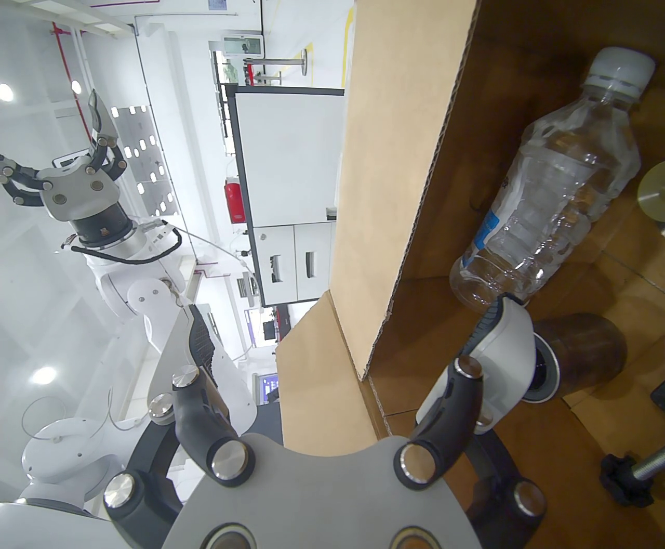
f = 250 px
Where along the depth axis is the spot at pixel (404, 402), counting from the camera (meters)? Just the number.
0.18

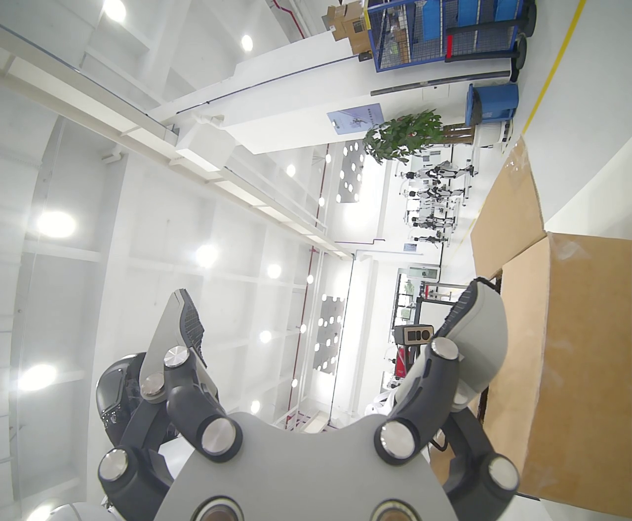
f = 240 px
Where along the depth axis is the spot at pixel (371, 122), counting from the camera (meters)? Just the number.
3.70

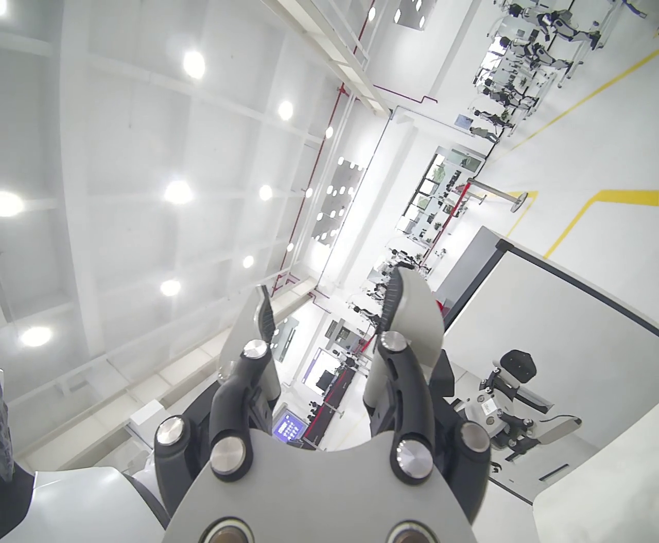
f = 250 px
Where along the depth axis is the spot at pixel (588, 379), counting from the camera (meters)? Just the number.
0.58

